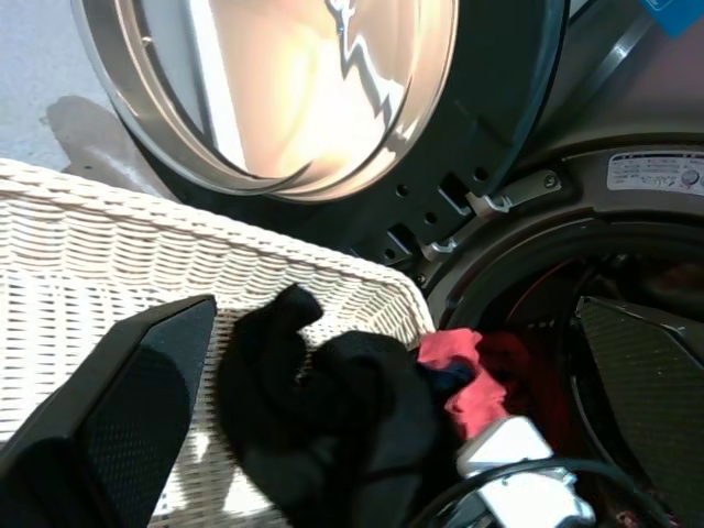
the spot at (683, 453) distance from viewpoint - 2.9 in.
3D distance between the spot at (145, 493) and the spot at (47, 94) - 30.4 in.
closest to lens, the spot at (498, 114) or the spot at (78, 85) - The spot at (498, 114).
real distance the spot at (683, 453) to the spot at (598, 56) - 11.3 in.
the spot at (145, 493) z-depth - 3.1 in.
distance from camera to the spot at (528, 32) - 9.8 in.
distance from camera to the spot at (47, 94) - 25.6 in.
